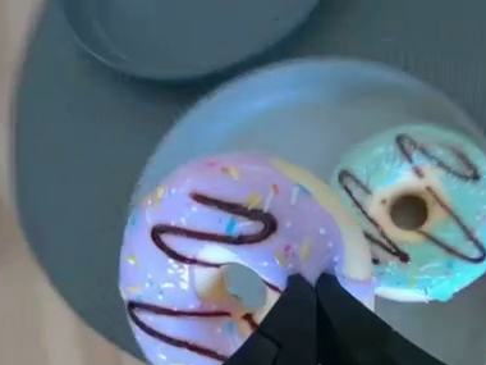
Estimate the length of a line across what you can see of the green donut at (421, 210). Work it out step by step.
Actual span ≈ 7.7 cm
Edge pixels: (396, 128), (462, 287)
Span in the image = √((462 - 396)² + (287 - 128)²) = 172 px
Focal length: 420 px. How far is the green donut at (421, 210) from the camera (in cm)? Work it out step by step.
Distance = focal length · actual span / span in the image = 420 · 7.7 / 172 = 18.8 cm
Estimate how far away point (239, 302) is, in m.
0.124
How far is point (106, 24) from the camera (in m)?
0.277
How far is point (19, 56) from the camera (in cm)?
29.5
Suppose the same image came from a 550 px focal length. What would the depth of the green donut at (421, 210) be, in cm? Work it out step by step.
Distance = focal length · actual span / span in the image = 550 · 7.7 / 172 = 24.6 cm
